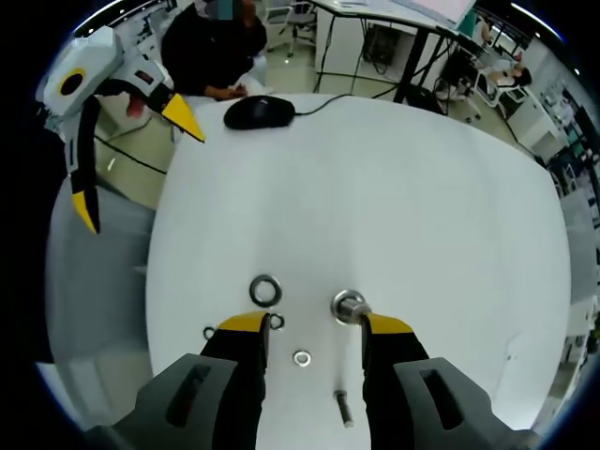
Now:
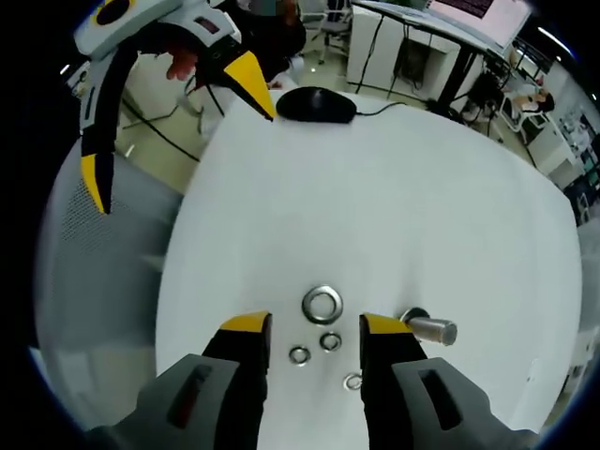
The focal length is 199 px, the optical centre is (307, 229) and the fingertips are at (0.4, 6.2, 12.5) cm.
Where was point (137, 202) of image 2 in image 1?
[119, 221]
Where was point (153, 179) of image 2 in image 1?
[129, 201]
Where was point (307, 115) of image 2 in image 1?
[250, 124]
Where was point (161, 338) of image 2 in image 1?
[154, 340]
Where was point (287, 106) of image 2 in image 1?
[232, 118]
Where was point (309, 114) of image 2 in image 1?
[252, 123]
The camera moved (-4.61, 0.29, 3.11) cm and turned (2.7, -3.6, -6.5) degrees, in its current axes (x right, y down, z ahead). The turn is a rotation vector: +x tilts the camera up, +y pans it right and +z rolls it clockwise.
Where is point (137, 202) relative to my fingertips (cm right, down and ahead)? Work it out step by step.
In image 1: (119, 221)
Lens distortion: too large to triangulate
Depth ≈ 16.5 cm
Right of the camera ≈ -19.6 cm
Down from the camera ≈ -3.1 cm
Offset = (right, down, depth) - fingertips = (-19.6, -3.1, 16.5) - (0.4, 6.2, 12.5) = (-20.0, -9.3, 4.0) cm
Between the fingers? no
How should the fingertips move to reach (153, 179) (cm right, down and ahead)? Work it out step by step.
In image 1: (129, 201)
Lens distortion: too large to triangulate
Depth ≈ 17.8 cm
Right of the camera ≈ -18.2 cm
Down from the camera ≈ -5.9 cm
Offset = (right, down, depth) - fingertips = (-18.2, -5.9, 17.8) - (0.4, 6.2, 12.5) = (-18.6, -12.1, 5.3) cm
Between the fingers? no
